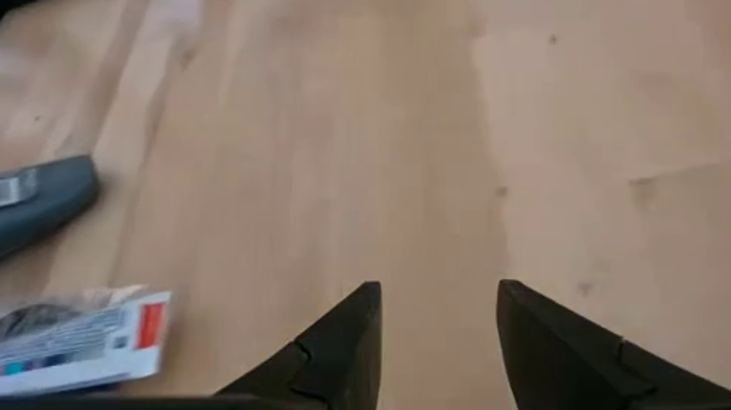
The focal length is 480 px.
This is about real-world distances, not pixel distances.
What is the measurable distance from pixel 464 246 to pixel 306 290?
0.219 ft

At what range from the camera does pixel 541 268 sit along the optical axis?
0.17 m

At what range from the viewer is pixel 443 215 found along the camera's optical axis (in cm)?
19.2

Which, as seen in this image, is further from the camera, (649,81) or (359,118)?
(359,118)

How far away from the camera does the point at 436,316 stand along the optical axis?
17.1 centimetres

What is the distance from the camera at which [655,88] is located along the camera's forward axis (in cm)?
18.7

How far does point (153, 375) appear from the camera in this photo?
202mm

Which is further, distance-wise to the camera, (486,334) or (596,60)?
(596,60)

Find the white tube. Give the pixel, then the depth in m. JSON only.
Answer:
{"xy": [49, 347], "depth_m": 0.197}

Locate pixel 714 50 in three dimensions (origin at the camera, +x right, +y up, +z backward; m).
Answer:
(0.142, 0.063, -0.186)

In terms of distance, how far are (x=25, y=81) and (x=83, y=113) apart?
0.340 ft

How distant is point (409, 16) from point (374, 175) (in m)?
0.11

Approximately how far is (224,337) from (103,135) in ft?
0.60

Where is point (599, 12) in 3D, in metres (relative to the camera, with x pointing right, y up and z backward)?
(0.110, 0.090, -0.219)

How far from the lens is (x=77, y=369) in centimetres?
19.0

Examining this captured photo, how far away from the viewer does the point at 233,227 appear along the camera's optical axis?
23.0 centimetres

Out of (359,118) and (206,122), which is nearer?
(359,118)

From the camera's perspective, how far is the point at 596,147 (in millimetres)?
183
